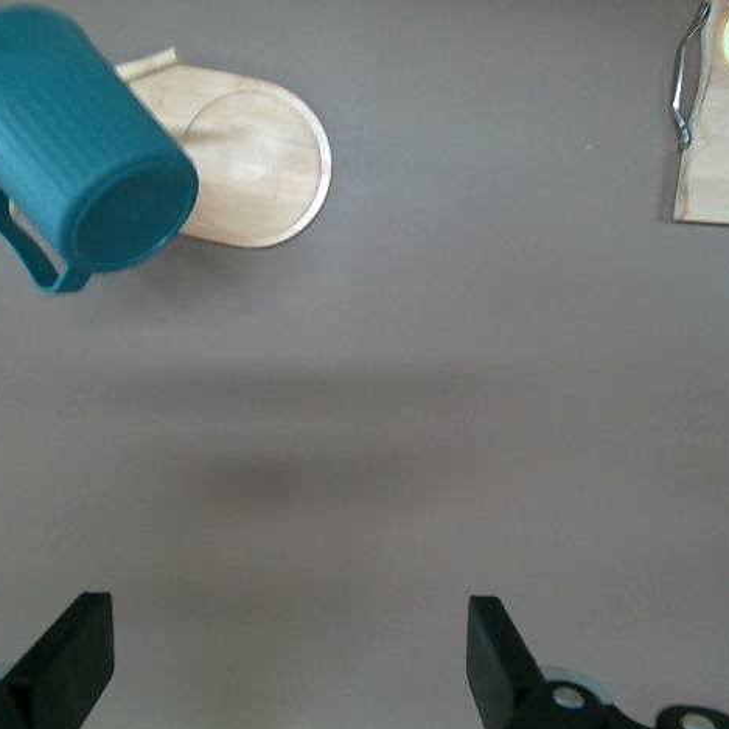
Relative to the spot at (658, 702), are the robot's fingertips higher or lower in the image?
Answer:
higher
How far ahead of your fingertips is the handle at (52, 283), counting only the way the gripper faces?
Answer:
18.0 cm
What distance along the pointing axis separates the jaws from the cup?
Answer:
10.0 cm
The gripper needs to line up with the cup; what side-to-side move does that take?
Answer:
10.0 cm left
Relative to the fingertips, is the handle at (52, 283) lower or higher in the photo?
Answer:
higher
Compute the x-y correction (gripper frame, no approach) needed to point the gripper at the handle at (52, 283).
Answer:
14.6 cm left; 10.1 cm up
